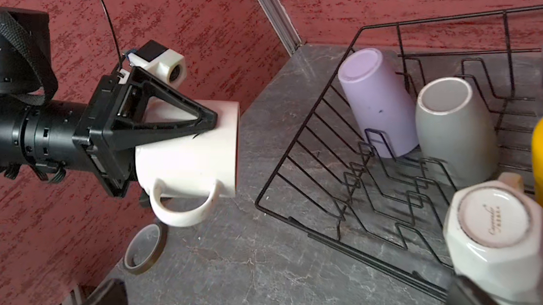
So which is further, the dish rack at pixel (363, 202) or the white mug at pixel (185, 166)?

dish rack

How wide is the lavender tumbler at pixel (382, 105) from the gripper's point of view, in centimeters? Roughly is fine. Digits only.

7

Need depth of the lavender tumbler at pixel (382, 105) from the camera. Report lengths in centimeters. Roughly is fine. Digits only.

41

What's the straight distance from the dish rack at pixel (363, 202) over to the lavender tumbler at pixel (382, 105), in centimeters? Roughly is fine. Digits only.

14

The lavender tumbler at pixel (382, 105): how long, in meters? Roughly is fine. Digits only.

0.15

